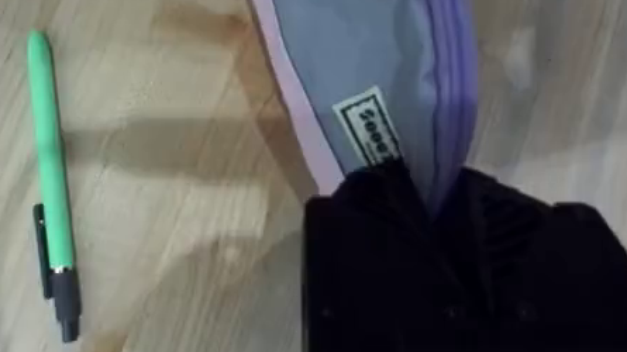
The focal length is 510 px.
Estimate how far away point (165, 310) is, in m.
0.245
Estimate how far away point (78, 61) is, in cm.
25.3
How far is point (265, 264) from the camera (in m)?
0.253
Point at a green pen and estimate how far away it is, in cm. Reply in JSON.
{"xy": [52, 182], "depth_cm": 24.0}
